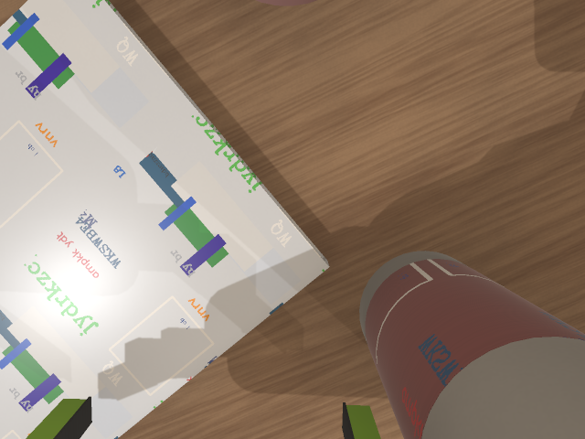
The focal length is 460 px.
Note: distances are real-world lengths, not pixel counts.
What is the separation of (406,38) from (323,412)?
0.136 meters

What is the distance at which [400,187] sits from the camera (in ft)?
0.535

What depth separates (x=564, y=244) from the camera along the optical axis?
6.48 inches

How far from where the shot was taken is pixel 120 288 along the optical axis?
156mm

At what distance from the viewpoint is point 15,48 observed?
14.8 centimetres

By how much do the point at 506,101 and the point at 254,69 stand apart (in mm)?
87

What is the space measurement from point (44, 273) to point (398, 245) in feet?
0.403

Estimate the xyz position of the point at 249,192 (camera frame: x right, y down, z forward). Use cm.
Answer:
(-1.4, -0.9, 15.2)

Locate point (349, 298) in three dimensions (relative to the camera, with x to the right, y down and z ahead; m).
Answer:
(0.021, 0.028, 0.168)

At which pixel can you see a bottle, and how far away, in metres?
(495, 361), 0.079 metres

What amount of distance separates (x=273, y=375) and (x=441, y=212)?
8.5cm

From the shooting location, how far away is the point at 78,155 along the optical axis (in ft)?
0.496

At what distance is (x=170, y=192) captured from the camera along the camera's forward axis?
15.2 cm

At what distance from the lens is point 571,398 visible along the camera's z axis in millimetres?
65

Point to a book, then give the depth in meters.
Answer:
(71, 234), 0.154 meters

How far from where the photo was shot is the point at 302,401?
0.565ft
